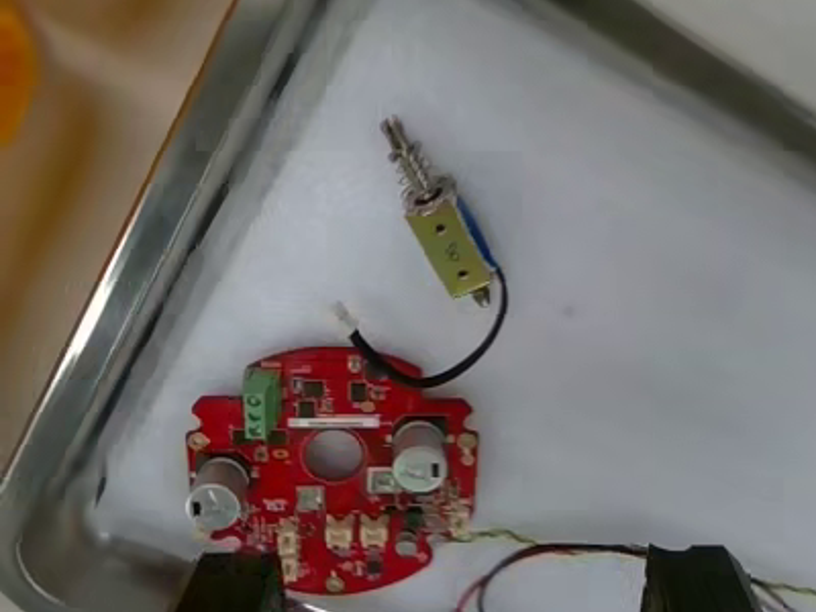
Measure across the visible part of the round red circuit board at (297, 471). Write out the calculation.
Physical span ≈ 9.0 cm
Edge pixels: (188, 471), (476, 471)
Span in pixels = 476 − 188 = 288 px
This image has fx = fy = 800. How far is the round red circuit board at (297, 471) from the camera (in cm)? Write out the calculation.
Distance from the camera = focal length × physical span ÷ span in pixels = 800 × 9.0 ÷ 288 = 25.0 cm
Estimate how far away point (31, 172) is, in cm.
21.7
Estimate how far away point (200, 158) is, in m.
0.19
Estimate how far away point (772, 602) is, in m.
0.31
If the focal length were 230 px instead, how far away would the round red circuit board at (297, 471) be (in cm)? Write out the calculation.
Distance from the camera = focal length × physical span ÷ span in pixels = 230 × 9.0 ÷ 288 = 7.2 cm
